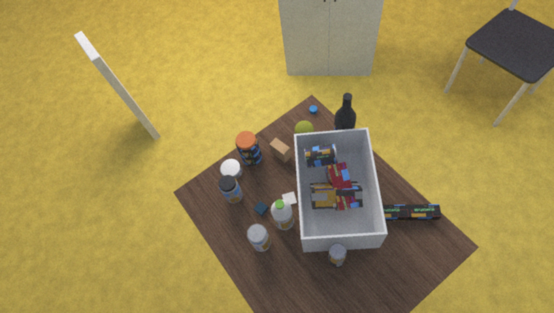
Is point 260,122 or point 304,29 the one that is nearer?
point 304,29

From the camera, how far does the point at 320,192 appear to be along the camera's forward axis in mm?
1195

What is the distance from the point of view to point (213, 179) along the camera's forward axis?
140.5 centimetres

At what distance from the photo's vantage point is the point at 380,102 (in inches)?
97.46

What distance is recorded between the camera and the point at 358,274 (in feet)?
3.862

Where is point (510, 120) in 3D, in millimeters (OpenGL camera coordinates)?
(1514, 235, -2297)

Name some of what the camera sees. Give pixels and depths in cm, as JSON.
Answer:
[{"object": "bottle", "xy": [282, 214], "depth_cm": 115.9}, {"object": "can", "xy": [231, 168], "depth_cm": 137.9}, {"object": "box", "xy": [340, 182], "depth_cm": 120.1}]

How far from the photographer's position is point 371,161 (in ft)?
3.907

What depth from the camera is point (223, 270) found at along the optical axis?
2.050m

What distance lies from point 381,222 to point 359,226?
0.151 metres

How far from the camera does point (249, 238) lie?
1.152 metres

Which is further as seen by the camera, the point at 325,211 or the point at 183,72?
the point at 183,72

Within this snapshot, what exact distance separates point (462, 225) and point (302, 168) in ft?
3.948

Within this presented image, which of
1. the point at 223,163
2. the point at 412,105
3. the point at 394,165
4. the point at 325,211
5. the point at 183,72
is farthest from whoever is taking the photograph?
the point at 183,72

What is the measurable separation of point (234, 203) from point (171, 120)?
4.825ft

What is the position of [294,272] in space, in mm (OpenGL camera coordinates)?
(61, -394, -1204)

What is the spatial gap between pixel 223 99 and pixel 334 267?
1.766m

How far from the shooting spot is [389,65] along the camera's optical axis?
2.619 meters
